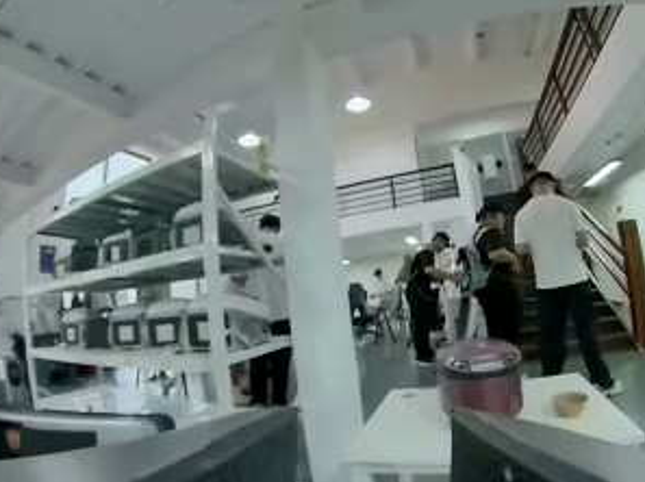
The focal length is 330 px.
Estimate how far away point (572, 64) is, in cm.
333.1
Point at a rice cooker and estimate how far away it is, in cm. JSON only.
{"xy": [481, 381], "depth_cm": 81.4}
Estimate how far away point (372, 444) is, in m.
0.887
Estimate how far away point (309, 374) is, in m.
1.447
